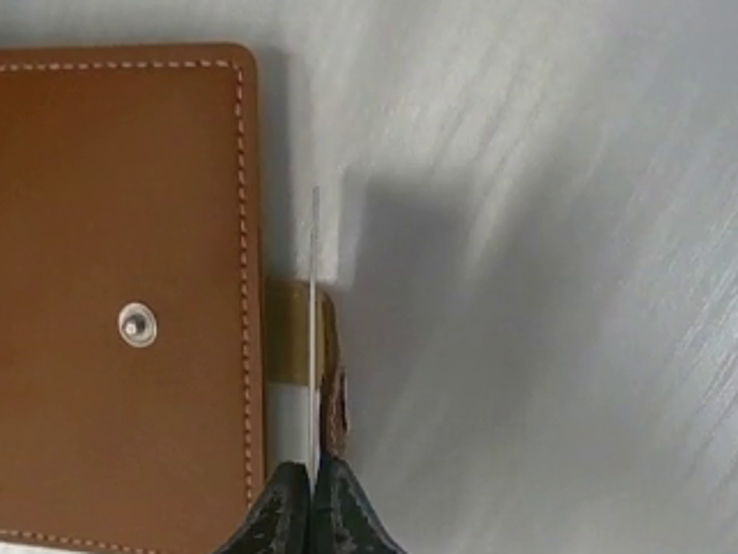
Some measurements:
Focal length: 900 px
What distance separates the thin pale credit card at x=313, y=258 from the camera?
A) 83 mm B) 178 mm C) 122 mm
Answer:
B)
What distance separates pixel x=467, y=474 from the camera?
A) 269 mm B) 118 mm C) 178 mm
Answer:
C)
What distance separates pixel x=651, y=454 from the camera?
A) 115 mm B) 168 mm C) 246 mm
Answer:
B)
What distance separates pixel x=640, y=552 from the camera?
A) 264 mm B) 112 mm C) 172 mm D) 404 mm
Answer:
C)
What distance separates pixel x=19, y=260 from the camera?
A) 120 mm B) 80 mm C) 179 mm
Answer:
C)
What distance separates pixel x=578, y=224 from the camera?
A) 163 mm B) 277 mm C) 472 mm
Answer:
A)
